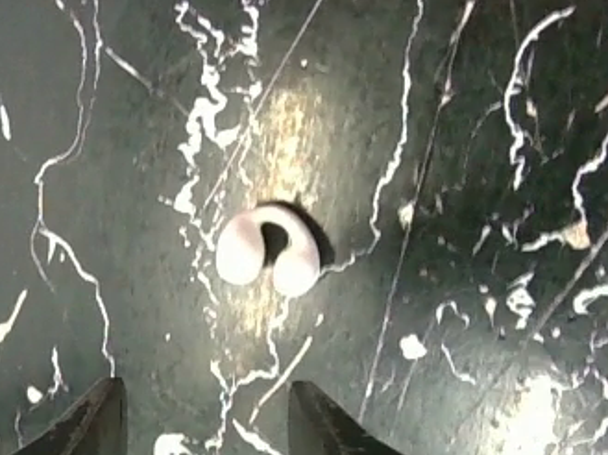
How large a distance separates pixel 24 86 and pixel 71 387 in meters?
0.101

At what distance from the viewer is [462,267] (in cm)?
18.9

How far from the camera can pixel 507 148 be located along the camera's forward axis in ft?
0.592

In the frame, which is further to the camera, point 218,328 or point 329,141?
point 218,328

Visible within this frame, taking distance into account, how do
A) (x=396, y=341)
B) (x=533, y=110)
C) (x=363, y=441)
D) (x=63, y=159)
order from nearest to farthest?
(x=363, y=441), (x=533, y=110), (x=396, y=341), (x=63, y=159)

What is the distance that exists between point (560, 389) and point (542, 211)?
4.6 centimetres

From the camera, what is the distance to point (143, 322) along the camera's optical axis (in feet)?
0.734

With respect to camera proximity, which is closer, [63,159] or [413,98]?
[413,98]

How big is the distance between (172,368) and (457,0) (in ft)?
0.430

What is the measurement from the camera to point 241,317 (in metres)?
0.212

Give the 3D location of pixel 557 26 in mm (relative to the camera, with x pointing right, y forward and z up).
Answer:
(55, 172, 44)

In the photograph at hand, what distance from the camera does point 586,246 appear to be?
0.587 ft

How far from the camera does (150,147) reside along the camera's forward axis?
0.689ft

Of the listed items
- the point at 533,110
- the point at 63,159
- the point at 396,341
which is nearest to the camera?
the point at 533,110

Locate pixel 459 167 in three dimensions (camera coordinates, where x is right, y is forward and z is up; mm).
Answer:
(37, 185, 14)

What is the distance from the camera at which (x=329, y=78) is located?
7.48 inches

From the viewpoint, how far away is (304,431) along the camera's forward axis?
0.118 meters

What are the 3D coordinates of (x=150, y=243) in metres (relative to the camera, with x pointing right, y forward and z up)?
(-0.047, 0.217, -0.005)

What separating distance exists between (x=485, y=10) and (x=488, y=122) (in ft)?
0.083

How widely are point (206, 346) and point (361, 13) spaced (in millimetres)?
104

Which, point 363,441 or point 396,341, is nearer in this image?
point 363,441

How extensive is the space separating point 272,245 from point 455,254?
0.049 meters

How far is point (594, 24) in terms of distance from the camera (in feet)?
0.558
